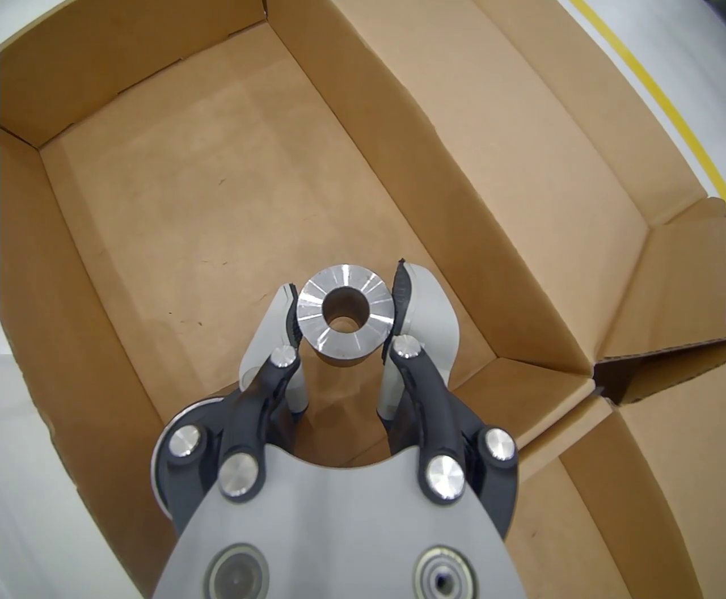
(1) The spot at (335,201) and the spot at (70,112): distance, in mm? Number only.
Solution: 201
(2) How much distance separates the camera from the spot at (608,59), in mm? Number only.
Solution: 207
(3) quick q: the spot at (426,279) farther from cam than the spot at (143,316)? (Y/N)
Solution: N
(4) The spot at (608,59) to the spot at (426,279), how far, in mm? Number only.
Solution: 293
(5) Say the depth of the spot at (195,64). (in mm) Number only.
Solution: 192
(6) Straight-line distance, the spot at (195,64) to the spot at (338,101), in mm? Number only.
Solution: 117
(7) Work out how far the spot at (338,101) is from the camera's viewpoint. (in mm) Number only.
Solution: 175
